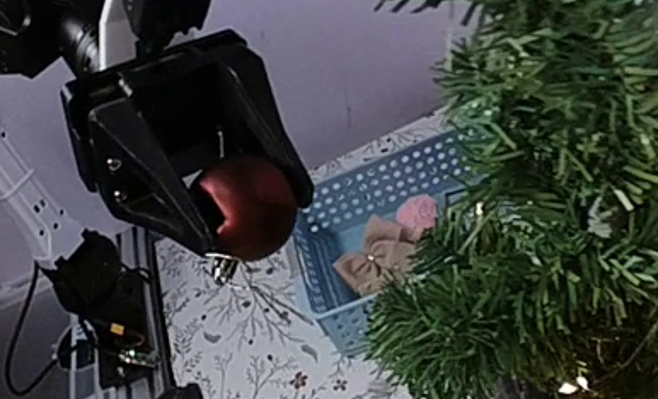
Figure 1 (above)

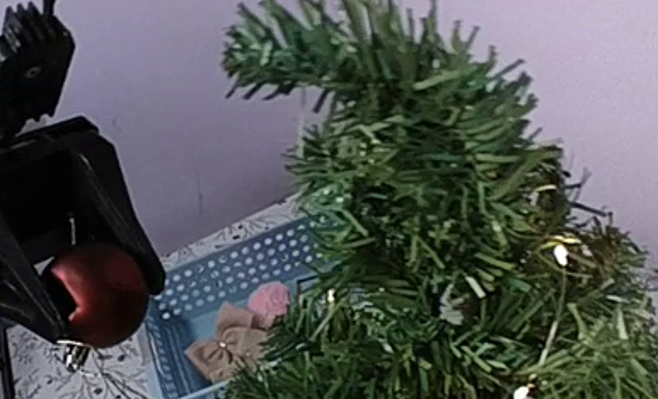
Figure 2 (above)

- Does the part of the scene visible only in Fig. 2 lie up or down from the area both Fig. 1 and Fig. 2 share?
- up
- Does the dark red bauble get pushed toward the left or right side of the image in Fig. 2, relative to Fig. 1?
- left
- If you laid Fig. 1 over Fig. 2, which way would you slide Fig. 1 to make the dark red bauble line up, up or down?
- down
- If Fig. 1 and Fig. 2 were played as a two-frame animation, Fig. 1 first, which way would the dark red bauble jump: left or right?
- left
